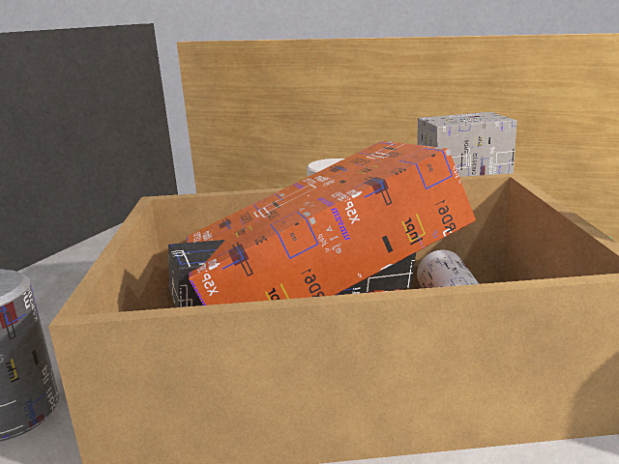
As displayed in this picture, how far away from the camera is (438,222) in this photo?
434mm

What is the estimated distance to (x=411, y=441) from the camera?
40.3 cm

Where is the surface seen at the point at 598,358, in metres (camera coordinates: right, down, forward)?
(0.191, 0.083, 0.388)

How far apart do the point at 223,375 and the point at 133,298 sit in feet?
0.526

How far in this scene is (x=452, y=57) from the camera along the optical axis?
82.3 cm

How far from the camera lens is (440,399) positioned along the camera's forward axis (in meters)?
0.393

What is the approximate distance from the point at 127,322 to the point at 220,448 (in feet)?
0.351

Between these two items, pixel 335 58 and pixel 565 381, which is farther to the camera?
pixel 335 58

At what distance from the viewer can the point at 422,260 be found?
61.0 cm

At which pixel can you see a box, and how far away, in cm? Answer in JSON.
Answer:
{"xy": [334, 226], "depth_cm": 41.8}

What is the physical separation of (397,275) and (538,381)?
139 mm

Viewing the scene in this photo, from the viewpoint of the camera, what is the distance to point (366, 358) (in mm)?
379

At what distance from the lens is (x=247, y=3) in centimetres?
248.8

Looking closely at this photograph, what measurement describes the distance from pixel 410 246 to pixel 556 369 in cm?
12.9

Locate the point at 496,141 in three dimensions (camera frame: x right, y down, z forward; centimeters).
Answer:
(20.7, -10.0, 65.7)

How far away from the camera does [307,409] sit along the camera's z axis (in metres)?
0.390
